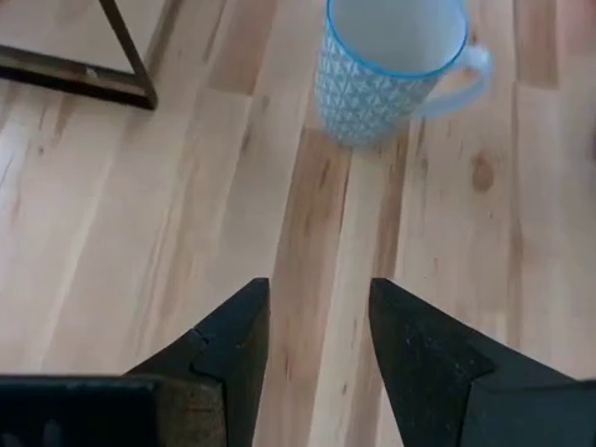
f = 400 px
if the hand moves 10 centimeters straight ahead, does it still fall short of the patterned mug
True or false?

true

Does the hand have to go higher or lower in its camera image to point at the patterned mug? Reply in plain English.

Up, in its own frame.

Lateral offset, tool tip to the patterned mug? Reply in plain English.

My estimate is 5.9 centimeters right.

